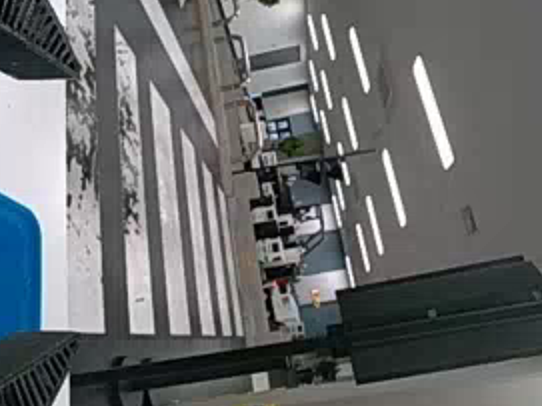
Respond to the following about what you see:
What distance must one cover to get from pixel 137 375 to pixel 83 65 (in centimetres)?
189.4

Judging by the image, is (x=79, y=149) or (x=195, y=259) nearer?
(x=79, y=149)

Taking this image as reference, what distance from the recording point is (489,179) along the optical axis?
363.3cm

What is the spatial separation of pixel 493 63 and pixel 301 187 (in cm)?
480.5

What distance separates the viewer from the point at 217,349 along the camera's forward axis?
4.55 meters

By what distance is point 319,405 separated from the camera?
6.919 ft

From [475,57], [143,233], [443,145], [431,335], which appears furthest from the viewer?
[443,145]

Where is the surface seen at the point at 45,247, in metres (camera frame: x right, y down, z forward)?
(-0.285, 0.056, 0.526)

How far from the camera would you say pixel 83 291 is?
205.6 cm

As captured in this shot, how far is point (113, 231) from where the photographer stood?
252.3 cm

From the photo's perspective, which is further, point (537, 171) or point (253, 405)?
point (537, 171)

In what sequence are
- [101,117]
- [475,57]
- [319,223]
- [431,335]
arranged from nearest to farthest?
[431,335], [101,117], [475,57], [319,223]

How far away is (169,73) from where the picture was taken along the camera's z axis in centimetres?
472.0

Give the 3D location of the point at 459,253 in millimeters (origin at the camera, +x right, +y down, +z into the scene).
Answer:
(1832, 492, 4402)

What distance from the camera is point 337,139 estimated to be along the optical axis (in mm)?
7378

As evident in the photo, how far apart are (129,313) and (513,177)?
9.308 ft

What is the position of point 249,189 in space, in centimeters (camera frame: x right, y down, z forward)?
(-40.6, -24.8, 769.3)

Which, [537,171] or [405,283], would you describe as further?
[537,171]

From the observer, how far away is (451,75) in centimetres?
395.0

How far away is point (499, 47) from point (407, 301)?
8.008 feet

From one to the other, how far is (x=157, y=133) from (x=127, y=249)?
1.47 m

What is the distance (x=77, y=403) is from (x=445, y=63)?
12.780 feet

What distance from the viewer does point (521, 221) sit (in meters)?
3.26
